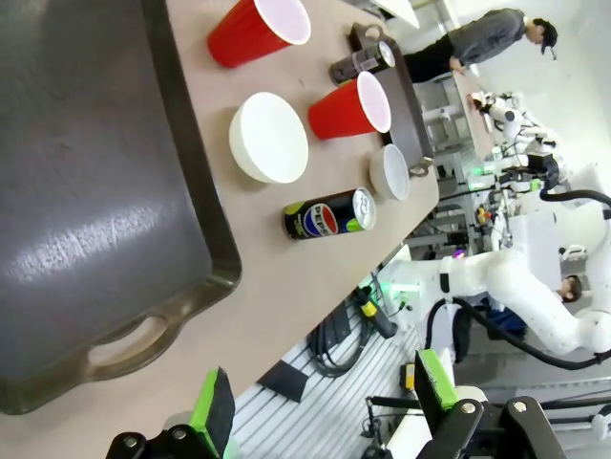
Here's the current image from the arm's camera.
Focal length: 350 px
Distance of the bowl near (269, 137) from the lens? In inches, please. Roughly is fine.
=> 15 in
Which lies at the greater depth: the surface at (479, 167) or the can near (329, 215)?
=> the surface at (479, 167)
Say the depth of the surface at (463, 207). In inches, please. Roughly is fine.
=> 89 in
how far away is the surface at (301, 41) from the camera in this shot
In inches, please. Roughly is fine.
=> 14 in
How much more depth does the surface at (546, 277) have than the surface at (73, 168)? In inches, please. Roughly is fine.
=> 65 in
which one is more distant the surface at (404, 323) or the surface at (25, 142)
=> the surface at (404, 323)
